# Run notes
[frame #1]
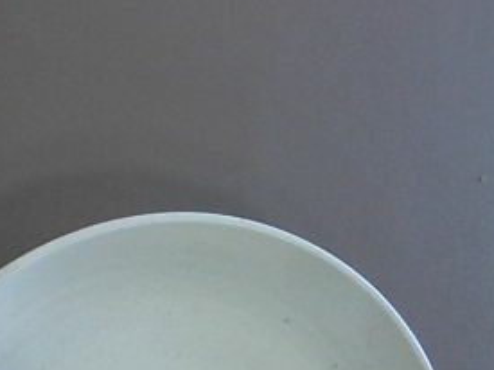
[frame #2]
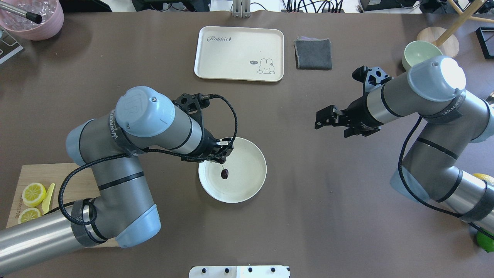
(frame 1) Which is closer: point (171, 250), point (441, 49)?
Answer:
point (171, 250)
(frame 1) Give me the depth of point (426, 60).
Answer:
33.9 cm
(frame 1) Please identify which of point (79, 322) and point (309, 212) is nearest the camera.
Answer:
point (79, 322)
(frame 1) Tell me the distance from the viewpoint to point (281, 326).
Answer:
30.1 cm
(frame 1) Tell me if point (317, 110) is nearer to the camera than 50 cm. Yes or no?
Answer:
yes
